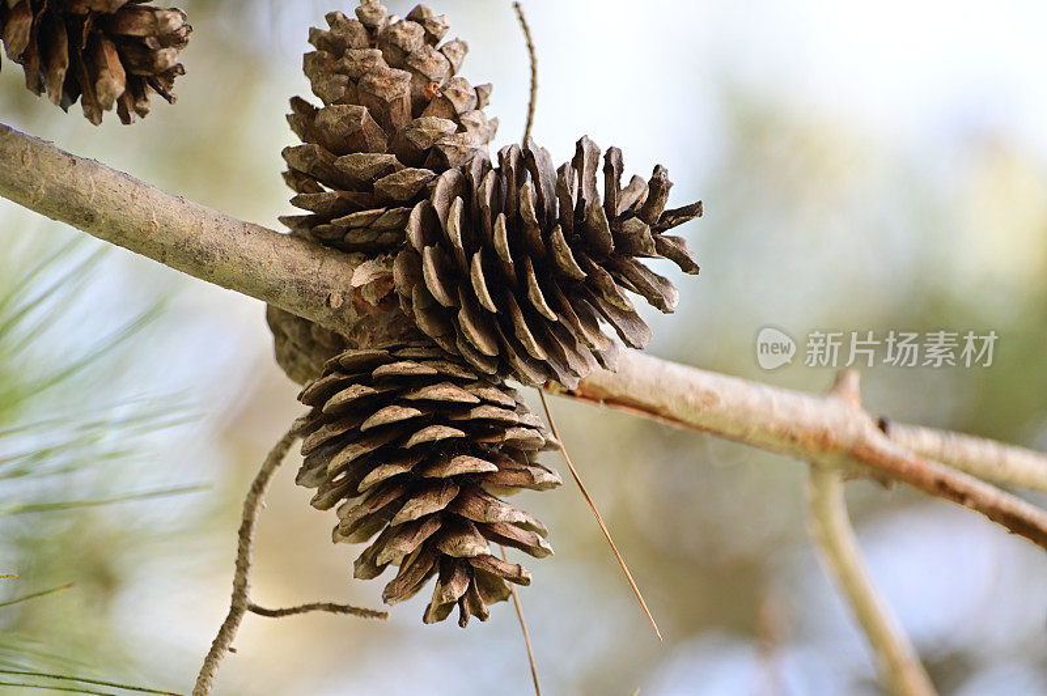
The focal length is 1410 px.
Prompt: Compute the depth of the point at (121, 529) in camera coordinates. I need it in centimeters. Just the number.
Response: 36.0

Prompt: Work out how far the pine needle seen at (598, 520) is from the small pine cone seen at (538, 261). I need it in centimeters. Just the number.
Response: 4.8

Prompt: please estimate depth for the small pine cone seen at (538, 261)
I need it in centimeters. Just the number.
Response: 24.5

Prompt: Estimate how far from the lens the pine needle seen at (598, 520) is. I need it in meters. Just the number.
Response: 0.254

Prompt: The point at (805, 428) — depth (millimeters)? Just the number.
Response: 334

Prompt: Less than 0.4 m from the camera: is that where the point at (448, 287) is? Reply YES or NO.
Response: YES

